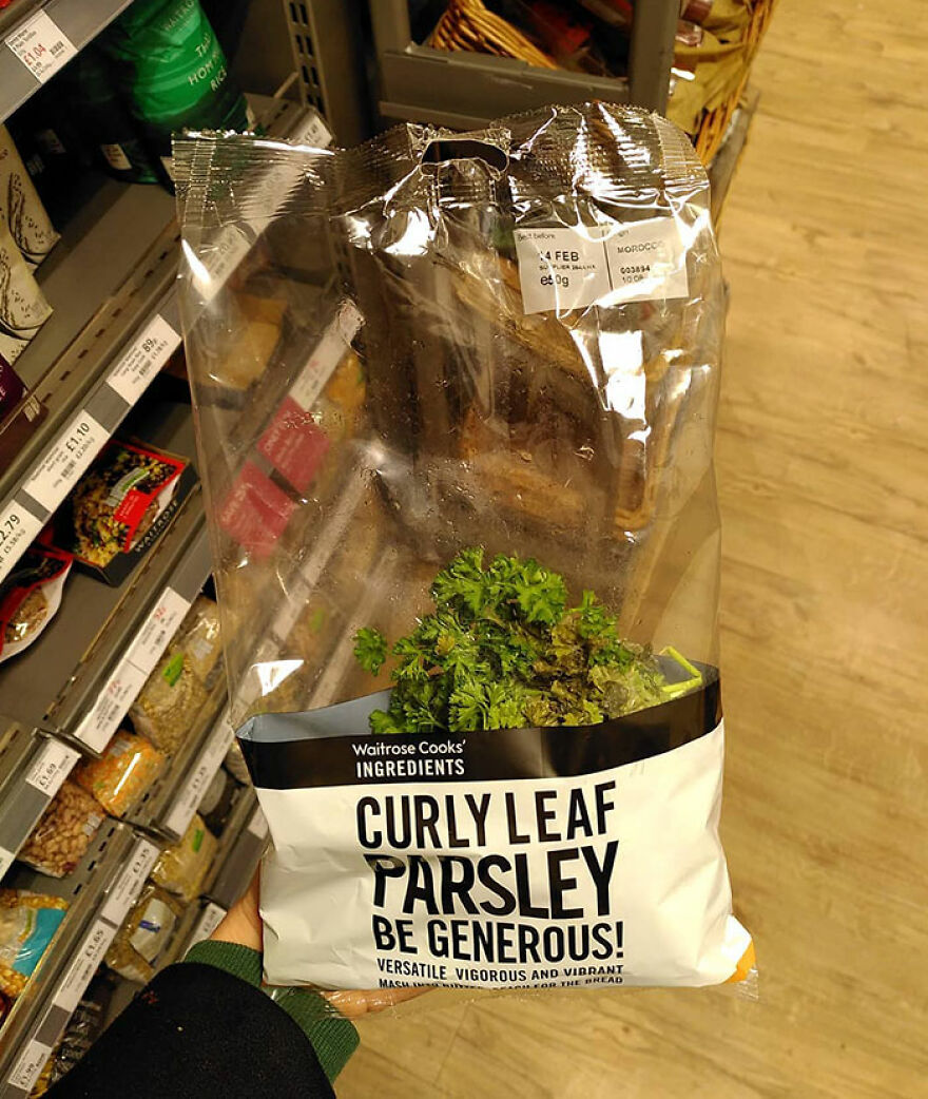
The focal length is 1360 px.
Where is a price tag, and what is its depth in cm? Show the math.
Position in the image: (199, 779)
Endpoints: (171, 831), (227, 726)
Span in the image = sqrt((227 - 171)^2 + (831 - 726)^2) = 119 px
Actual span: about 7.5 cm
Distance = focal length * actual span / span in the image = 1360 * 7.5 / 119 = 85.7 cm
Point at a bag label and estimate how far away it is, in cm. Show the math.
Position in the image: (501, 856)
Endpoints: (264, 869), (716, 843)
Span in the image = sqrt((716 - 264)^2 + (869 - 843)^2) = 453 px
Actual span: about 17.8 cm
Distance = focal length * actual span / span in the image = 1360 * 17.8 / 453 = 53.4 cm
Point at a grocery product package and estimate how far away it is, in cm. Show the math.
Position in the image: (471, 545)
Endpoints: (439, 130), (510, 987)
Span in the image = sqrt((510 - 439)^2 + (987 - 130)^2) = 860 px
Actual span: about 37.5 cm
Distance = focal length * actual span / span in the image = 1360 * 37.5 / 860 = 59.3 cm
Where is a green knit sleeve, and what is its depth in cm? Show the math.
Position in the image: (291, 1000)
Endpoints: (204, 941), (350, 1053)
Span in the image = sqrt((350 - 204)^2 + (1053 - 941)^2) = 184 px
Actual span: about 8.3 cm
Distance = focal length * actual span / span in the image = 1360 * 8.3 / 184 = 61.3 cm
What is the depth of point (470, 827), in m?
0.53
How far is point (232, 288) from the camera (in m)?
0.61
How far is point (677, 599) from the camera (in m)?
0.59
